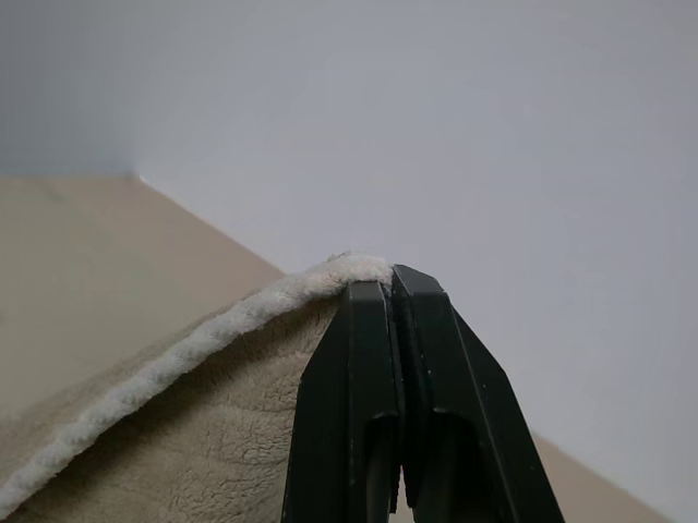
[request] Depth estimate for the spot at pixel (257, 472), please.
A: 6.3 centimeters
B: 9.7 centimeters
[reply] B
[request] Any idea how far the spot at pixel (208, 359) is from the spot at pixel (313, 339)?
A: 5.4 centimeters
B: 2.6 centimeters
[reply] B
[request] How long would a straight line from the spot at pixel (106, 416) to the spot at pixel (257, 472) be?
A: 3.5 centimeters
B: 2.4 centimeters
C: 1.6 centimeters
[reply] A
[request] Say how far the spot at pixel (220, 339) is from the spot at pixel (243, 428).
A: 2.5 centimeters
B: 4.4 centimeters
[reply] A
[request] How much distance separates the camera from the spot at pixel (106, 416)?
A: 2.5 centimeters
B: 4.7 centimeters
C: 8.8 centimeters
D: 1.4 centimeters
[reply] C
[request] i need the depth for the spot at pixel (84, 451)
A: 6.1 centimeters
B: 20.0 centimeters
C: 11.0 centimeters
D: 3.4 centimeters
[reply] C
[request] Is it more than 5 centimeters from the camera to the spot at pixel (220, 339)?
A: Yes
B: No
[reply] A
